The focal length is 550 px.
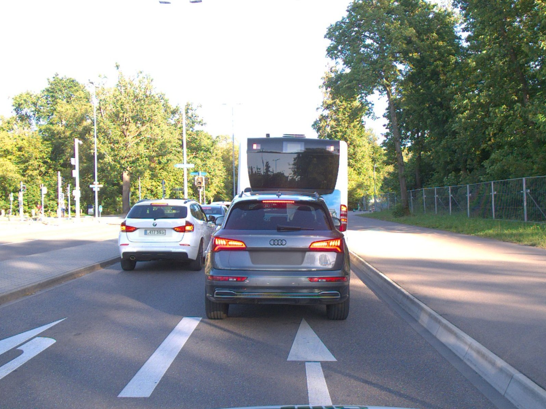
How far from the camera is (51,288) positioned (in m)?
9.85

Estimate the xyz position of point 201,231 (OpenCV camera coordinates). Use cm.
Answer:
(-158, 58, 1227)

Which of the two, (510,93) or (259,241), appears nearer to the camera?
(259,241)

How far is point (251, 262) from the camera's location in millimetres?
6582

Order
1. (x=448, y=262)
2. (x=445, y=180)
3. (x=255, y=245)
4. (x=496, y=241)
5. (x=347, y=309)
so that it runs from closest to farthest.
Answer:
(x=255, y=245), (x=347, y=309), (x=448, y=262), (x=496, y=241), (x=445, y=180)

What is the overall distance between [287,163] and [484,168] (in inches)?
958

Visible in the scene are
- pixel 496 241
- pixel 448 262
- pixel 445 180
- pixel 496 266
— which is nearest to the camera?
pixel 496 266

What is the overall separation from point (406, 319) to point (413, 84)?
135 feet

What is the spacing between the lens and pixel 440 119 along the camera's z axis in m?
38.3

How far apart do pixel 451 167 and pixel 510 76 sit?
34.6 ft

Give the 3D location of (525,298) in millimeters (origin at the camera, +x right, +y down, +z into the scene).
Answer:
(3463, 1226, 7428)

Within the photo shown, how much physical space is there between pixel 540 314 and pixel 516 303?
0.67 meters

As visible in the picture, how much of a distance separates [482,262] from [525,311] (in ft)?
16.6

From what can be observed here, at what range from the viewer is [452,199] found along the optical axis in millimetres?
38429

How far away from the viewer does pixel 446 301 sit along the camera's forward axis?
7.53 m

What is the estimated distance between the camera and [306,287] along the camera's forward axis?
256 inches

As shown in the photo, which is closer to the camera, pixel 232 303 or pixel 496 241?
pixel 232 303

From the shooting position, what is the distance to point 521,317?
6.27 m

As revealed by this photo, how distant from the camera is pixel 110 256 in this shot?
14.3 meters

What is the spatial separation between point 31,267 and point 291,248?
763cm

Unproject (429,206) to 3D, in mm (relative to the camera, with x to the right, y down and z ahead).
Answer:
(11168, 155, 38813)

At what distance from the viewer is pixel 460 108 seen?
35.3 meters

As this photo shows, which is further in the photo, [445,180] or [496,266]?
[445,180]
